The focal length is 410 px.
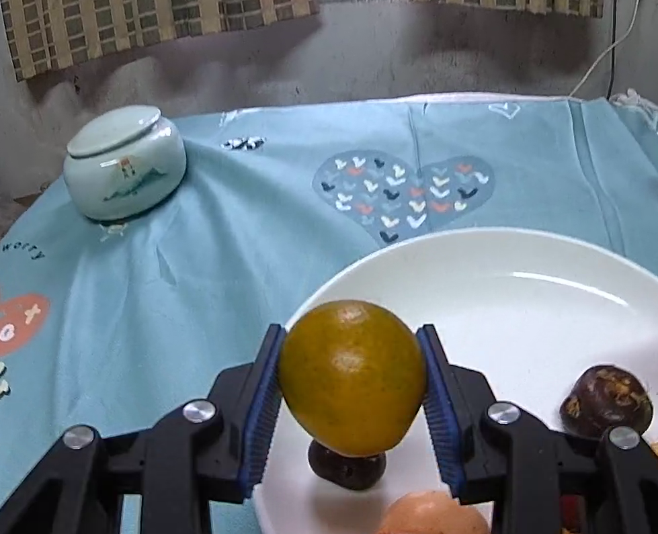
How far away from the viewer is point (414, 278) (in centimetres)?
24.8

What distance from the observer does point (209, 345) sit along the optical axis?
25.0cm

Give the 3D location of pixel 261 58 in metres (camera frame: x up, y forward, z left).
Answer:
(0.507, 0.910, 0.172)

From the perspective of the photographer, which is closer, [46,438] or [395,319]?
[395,319]

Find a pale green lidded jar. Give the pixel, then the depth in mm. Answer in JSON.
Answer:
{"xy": [125, 169], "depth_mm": 345}

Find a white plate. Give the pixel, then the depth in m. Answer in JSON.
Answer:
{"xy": [518, 287], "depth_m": 0.242}

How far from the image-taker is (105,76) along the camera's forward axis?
925 millimetres

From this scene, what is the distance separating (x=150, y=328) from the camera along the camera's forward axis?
0.263m

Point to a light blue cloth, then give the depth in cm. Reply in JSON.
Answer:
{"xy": [283, 240], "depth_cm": 32.3}

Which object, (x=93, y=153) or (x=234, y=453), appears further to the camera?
(x=93, y=153)

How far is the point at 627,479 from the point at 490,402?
0.038 metres

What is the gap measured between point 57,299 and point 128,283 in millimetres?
74

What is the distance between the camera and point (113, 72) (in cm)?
91.9

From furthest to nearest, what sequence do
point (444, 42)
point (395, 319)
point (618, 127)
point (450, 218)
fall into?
1. point (444, 42)
2. point (618, 127)
3. point (450, 218)
4. point (395, 319)

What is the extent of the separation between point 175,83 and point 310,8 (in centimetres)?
40.6

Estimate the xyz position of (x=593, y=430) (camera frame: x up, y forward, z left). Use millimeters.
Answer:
(-80, 153, -121)

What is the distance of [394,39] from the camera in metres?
0.866

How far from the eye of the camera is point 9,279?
1.027ft

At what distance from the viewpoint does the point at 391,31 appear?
2.794 ft

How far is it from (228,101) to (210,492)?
1055mm
